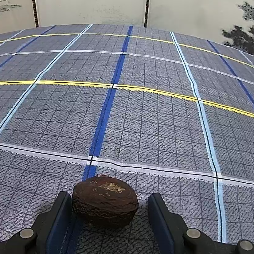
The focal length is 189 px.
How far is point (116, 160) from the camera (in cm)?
14.8
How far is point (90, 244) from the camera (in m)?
0.11
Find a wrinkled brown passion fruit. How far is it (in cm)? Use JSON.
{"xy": [105, 201], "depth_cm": 10.3}
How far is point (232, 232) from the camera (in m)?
0.11
